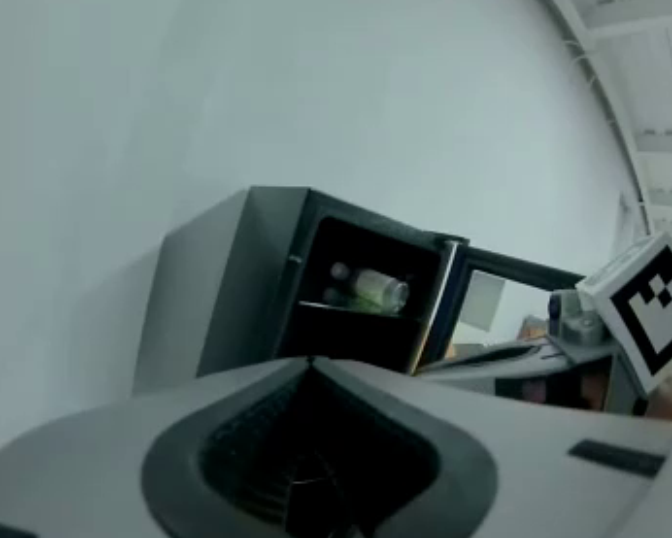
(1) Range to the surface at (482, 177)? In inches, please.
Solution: 46.9 in
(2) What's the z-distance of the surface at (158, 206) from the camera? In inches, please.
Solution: 22.3 in
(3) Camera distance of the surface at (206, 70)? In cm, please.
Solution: 53.1 cm
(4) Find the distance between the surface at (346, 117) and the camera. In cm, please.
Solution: 79.9 cm
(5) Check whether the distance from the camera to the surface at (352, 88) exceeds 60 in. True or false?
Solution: False
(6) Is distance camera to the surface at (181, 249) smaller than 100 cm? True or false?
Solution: True
